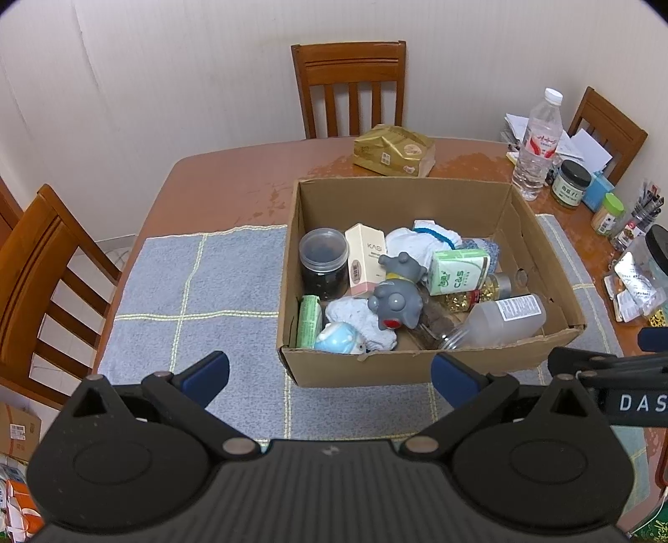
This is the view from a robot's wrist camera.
Which is nearest the camera out of the dark jar at pixel <323, 262> and the mat at pixel <192, 292>? Answer in a sentence. Answer: In the comparison between the dark jar at pixel <323, 262> and the mat at pixel <192, 292>, the closer to the camera is the dark jar.
Depth-wise, how much farther is the spot at pixel <382, 47> than the grey toy dog at pixel <397, 295>? Answer in a sentence. Answer: The extra depth of the spot at pixel <382, 47> over the grey toy dog at pixel <397, 295> is 49.5 centimetres.
What's the depth of the KASI carton at pixel <363, 262> in this frame? Answer in a sentence. Answer: From where the picture was taken, the KASI carton at pixel <363, 262> is about 31.5 centimetres away.
Check whether the distance from the camera to the open cardboard box at pixel <492, 201> exceeds 20 centimetres. Reply YES or NO. Answer: YES
Check which of the spot at pixel <440, 52> and the spot at pixel <142, 173> is farther from the camera. Answer in a sentence. Answer: Between the spot at pixel <440, 52> and the spot at pixel <142, 173>, the one lying at greater depth is the spot at pixel <142, 173>.
